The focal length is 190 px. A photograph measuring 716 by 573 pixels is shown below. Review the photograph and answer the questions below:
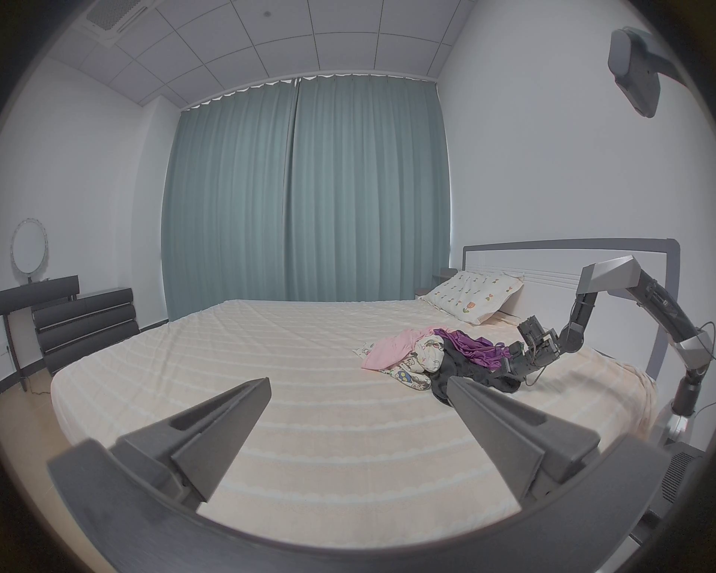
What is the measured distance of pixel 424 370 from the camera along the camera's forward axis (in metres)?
0.50

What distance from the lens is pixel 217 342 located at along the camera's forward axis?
27.29 inches

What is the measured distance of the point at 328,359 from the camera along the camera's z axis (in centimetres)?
63.2

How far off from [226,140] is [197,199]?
748 mm

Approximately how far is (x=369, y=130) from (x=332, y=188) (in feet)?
2.44

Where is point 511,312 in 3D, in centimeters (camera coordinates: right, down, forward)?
(90.8, 15.3, 95.3)

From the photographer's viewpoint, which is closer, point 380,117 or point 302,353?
point 302,353

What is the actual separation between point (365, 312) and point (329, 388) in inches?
30.05

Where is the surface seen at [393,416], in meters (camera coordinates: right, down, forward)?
(0.079, 0.288, 0.376)

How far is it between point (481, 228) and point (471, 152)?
66.9cm

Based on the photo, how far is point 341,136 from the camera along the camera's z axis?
1642mm

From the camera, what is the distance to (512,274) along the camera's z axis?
0.95 m

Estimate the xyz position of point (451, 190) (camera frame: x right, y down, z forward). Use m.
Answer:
(0.936, -0.965, 1.699)

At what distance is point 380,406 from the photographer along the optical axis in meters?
0.41

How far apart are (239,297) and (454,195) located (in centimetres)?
241.3

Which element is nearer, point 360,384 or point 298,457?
point 298,457

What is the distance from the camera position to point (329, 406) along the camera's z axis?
408mm

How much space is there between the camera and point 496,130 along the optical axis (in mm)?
908

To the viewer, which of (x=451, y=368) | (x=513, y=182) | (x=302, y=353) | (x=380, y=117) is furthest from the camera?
(x=380, y=117)

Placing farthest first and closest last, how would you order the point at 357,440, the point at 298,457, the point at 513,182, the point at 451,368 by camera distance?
the point at 513,182, the point at 451,368, the point at 357,440, the point at 298,457

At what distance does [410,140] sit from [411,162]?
0.848ft

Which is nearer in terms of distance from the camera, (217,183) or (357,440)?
(357,440)

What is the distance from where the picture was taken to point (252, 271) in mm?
1823
